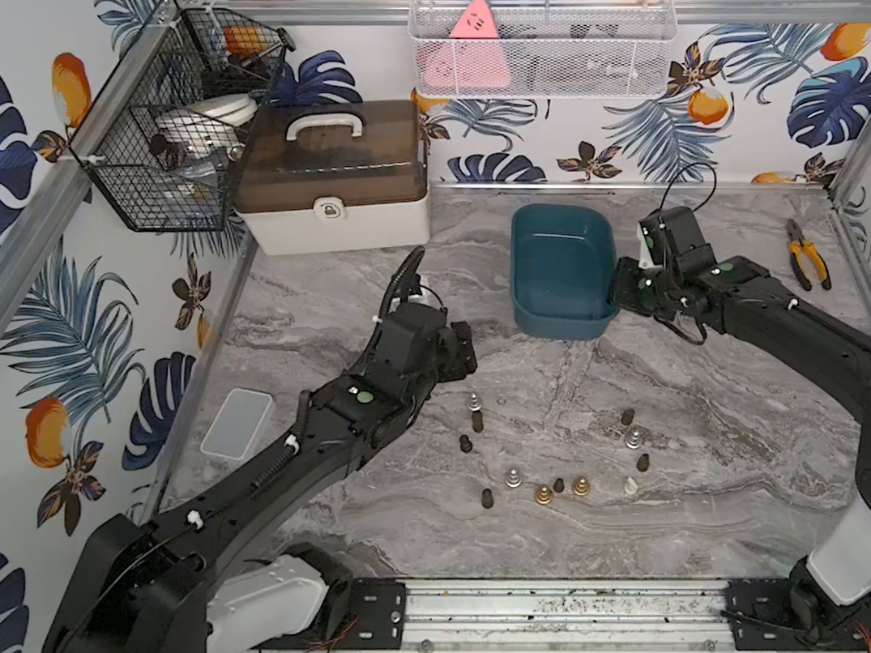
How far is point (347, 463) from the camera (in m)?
0.563
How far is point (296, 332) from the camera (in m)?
1.031
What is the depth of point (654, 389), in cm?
96.6
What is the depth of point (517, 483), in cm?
85.9
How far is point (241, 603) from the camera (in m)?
0.529
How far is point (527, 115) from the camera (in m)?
1.144
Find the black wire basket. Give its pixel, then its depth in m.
(167, 128), 0.816 m
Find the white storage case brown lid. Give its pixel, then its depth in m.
(335, 177), 1.032 m
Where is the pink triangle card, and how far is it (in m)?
(480, 68), 0.900 m
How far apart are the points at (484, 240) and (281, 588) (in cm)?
69.2
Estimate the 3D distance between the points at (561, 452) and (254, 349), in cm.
53.6
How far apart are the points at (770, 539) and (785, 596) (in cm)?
7.1
